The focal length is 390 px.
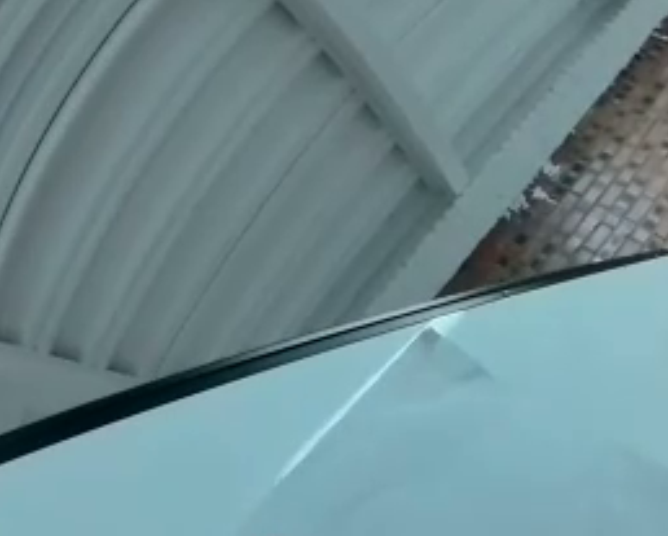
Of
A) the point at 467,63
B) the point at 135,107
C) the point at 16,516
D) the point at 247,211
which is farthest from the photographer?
the point at 467,63

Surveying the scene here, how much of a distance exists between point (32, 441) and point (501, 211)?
1671 mm

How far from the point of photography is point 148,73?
1116 mm

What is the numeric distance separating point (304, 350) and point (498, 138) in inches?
72.87

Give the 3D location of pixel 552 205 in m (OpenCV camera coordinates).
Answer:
(0.831, -0.280, 1.436)

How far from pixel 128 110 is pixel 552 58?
186.7 cm

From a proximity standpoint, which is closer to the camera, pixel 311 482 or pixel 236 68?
pixel 311 482

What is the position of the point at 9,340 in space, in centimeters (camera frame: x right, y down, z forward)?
(-111.3, 16.8, 113.3)

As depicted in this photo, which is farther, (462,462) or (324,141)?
(324,141)

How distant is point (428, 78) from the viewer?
159.3cm

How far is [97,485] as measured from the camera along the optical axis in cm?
14.0

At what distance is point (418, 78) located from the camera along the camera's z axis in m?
1.571

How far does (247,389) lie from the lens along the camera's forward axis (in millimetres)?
201

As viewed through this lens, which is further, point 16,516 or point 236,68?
point 236,68

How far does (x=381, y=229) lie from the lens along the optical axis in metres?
1.842

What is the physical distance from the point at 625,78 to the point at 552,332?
72.71 inches

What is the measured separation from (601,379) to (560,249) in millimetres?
1277

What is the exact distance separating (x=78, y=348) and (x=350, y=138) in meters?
1.273

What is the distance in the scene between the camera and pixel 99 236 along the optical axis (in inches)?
47.48

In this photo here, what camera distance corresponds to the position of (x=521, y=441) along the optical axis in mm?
181

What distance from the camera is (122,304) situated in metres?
1.325

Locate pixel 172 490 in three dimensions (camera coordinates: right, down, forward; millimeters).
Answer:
(-72, 91, 142)

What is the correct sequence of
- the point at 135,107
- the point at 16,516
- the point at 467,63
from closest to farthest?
the point at 16,516 → the point at 135,107 → the point at 467,63
